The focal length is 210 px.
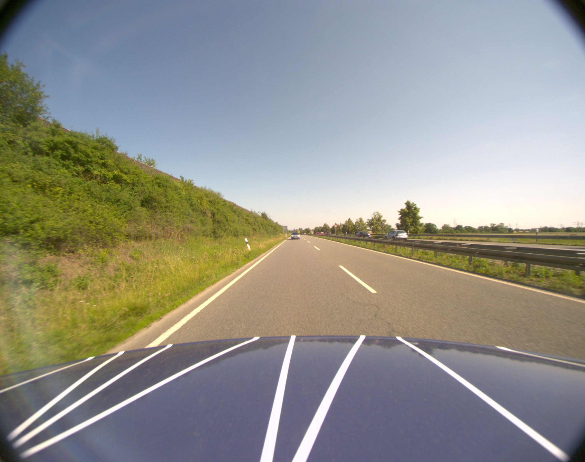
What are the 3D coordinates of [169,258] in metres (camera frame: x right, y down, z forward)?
(-5.96, 1.20, 9.83)

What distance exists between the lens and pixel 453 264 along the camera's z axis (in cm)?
886

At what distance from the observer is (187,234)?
522 inches

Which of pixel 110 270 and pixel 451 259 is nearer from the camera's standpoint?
pixel 110 270

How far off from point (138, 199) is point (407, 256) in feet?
49.8

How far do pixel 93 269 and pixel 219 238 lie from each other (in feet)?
38.6

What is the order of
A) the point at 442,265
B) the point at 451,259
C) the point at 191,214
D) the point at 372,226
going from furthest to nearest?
1. the point at 372,226
2. the point at 191,214
3. the point at 451,259
4. the point at 442,265

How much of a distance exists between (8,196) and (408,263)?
13692 mm

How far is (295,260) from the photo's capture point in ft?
39.0

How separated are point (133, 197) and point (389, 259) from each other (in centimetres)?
1364

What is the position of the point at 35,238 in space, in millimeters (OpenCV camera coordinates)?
(-6433, 127, 5126)

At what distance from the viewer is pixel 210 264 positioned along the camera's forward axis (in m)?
9.51

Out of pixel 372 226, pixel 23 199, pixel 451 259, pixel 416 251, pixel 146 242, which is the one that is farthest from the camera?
pixel 372 226

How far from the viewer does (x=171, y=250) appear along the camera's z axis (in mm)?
10720

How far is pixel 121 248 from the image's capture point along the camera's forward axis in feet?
27.4

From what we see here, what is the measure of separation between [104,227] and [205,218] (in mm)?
9956

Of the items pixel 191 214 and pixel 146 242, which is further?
pixel 191 214

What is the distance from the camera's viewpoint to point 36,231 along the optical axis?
5.26 meters

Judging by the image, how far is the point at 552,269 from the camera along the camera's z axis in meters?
5.27

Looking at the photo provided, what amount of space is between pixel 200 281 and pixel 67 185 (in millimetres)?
6033

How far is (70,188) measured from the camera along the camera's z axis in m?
7.25

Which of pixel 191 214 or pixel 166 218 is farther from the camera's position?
pixel 191 214

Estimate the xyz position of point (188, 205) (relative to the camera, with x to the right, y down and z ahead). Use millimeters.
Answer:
(-7967, -2134, 15570)
